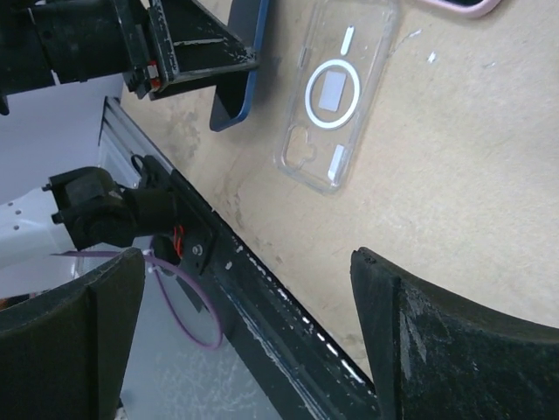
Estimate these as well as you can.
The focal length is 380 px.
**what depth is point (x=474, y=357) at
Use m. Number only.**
0.070

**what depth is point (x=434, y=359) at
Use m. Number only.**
0.084

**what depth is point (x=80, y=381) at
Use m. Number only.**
0.089

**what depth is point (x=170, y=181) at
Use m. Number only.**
0.506

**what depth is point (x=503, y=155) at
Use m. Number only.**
0.234

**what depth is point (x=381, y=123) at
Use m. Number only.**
0.288

